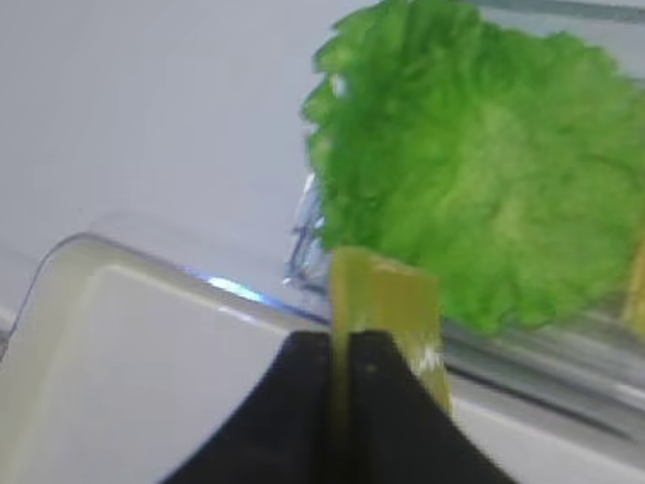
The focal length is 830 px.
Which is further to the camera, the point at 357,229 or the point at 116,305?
the point at 116,305

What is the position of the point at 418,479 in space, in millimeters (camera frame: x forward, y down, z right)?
(77, 22, 9)

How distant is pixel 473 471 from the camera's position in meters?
0.079

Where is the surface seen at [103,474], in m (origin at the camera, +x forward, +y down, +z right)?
(0.405, 0.111, -0.104)

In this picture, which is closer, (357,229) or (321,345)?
(321,345)

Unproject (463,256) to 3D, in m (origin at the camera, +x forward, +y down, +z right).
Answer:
(0.298, 0.005, 0.051)

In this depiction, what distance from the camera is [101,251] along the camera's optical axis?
44.3 centimetres

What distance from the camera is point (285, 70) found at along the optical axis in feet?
1.382

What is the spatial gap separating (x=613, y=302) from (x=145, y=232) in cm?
24.8

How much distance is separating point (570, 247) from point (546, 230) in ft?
0.033

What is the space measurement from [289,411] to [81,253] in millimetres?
369

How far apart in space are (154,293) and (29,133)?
16.3 cm

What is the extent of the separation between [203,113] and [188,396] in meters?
0.149

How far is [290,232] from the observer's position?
388 millimetres

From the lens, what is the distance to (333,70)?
0.924 feet

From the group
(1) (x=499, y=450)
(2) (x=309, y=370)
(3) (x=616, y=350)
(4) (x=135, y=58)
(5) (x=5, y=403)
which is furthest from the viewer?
(4) (x=135, y=58)

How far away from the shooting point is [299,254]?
37.9cm

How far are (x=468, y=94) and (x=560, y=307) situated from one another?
8.8 centimetres

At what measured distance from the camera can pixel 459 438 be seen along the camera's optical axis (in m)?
0.087

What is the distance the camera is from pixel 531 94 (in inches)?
12.00

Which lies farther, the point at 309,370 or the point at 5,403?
the point at 5,403

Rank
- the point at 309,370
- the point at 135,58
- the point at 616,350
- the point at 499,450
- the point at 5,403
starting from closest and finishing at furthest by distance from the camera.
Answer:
the point at 309,370 < the point at 616,350 < the point at 499,450 < the point at 5,403 < the point at 135,58

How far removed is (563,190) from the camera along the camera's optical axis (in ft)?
0.952
